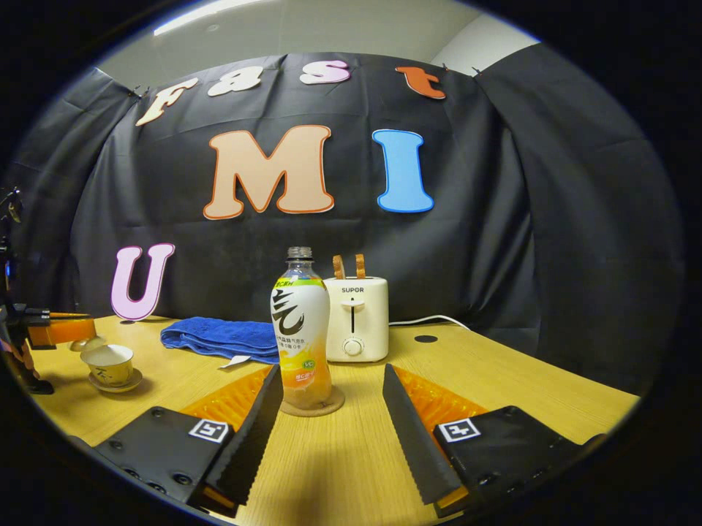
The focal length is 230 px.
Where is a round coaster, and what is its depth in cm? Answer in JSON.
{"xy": [335, 400], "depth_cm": 26.2}
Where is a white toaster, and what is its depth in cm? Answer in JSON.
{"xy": [357, 326], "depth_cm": 39.1}
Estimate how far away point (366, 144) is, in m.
0.63
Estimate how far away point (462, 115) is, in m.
0.60
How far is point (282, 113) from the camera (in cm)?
62.6
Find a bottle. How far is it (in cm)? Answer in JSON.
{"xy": [299, 304], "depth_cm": 22.6}
